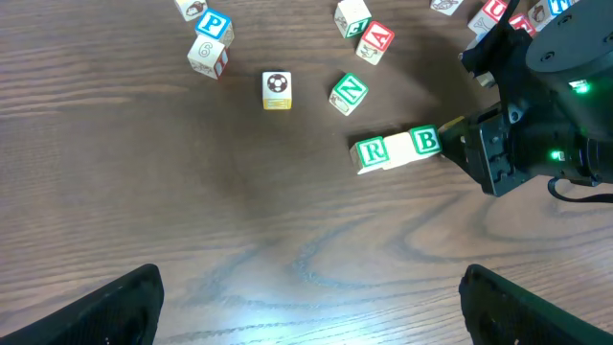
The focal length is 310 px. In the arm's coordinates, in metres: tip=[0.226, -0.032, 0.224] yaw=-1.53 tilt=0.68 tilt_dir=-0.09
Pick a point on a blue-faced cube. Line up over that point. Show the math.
Blue-faced cube: at (214, 27)
Spot straight below the gripper: (284, 254)
Gap right in the image: about -0.082 m
Gap up in the image: about 0.235 m
Image right, in the arm's axes = (cos(yaw), sin(yaw)) = (cos(-1.53), sin(-1.53)) = (0.041, -0.999)
Image up, in the arm's axes = (-sin(yaw), cos(yaw)) = (0.999, 0.041)
Move = gap right * image right + gap up * image up = -0.082 * (0.041, -0.999) + 0.235 * (0.999, 0.041) = (0.231, 0.092) m
Target = tip + move = (0.226, -0.032) + (0.231, 0.092) = (0.457, 0.060) m
Length of the move = sqrt(0.231^2 + 0.092^2) = 0.249 m
Lined up before the move (within 0.02 m)? 0.249 >= 0.02, so no
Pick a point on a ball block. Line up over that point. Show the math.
Ball block: at (207, 56)
Spot straight below the gripper: (284, 254)
Gap right in the image: about -0.086 m
Gap up in the image: about 0.201 m
Image right, in the arm's axes = (cos(yaw), sin(yaw)) = (cos(-1.53), sin(-1.53)) = (0.041, -0.999)
Image up, in the arm's axes = (-sin(yaw), cos(yaw)) = (0.999, 0.041)
Move = gap right * image right + gap up * image up = -0.086 * (0.041, -0.999) + 0.201 * (0.999, 0.041) = (0.197, 0.094) m
Target = tip + move = (0.226, -0.032) + (0.197, 0.094) = (0.423, 0.062) m
Length of the move = sqrt(0.197^2 + 0.094^2) = 0.218 m
Lined up before the move (within 0.02 m)? 0.218 >= 0.02, so no
